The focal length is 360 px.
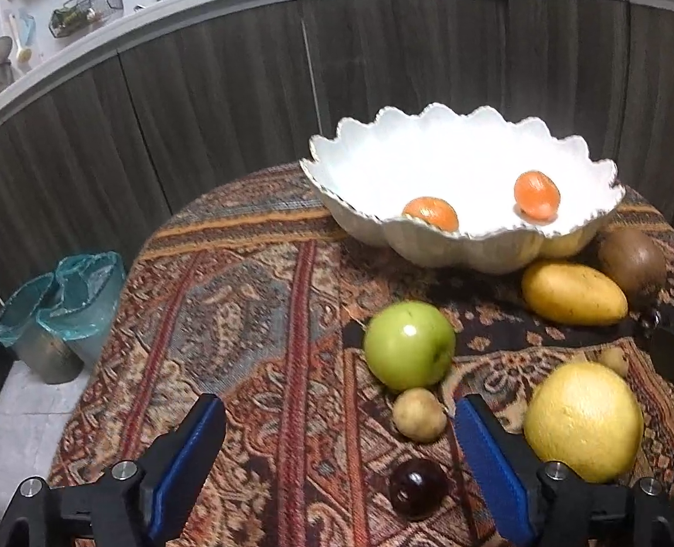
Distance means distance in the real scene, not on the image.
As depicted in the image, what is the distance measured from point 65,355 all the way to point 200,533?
1.007 metres

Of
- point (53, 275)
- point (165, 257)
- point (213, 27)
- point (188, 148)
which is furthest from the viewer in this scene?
point (53, 275)

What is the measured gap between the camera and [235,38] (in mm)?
611

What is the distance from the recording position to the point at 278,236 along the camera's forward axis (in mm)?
330

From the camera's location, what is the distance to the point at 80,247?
84.7 cm

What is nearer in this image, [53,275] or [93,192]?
[93,192]

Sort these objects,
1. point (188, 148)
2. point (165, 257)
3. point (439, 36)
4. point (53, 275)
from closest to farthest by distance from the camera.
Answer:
1. point (165, 257)
2. point (439, 36)
3. point (188, 148)
4. point (53, 275)

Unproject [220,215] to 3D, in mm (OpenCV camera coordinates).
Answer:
(-130, -66, 386)

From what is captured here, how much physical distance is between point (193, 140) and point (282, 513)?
78.5cm

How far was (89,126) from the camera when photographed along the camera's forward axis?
658 mm

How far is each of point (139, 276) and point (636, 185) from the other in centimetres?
66.6

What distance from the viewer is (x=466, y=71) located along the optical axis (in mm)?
694

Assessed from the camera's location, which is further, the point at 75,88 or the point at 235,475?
the point at 75,88

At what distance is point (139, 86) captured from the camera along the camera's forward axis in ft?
2.077

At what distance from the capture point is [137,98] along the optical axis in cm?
65.0

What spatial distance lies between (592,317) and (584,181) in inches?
6.60

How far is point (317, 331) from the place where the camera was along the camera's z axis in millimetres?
233

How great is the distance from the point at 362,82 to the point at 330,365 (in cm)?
68.3

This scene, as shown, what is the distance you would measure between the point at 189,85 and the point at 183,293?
0.600 metres

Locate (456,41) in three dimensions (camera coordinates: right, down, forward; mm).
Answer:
(259, -521, 649)

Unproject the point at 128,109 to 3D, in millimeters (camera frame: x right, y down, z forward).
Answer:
(-471, -381, 660)

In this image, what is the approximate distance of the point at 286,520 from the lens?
0.137 metres
